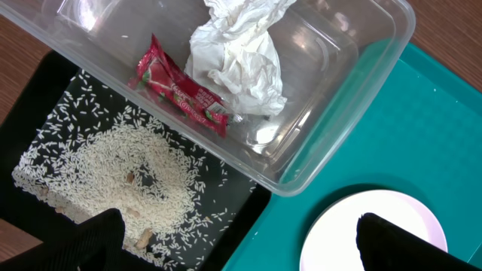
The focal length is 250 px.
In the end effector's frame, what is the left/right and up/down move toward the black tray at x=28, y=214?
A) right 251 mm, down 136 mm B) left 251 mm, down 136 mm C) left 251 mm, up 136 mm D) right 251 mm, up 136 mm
B
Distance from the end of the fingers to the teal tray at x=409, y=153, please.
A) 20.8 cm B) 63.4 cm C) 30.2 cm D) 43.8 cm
C
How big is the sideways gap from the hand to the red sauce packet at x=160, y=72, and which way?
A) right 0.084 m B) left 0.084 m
B
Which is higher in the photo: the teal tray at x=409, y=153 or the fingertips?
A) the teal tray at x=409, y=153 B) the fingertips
A
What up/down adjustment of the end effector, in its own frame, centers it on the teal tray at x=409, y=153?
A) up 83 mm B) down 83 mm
B
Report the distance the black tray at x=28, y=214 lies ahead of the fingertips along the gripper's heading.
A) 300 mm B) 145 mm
B
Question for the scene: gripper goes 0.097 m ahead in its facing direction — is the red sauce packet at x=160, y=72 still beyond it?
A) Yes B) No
A
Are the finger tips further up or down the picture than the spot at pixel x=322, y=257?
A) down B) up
B
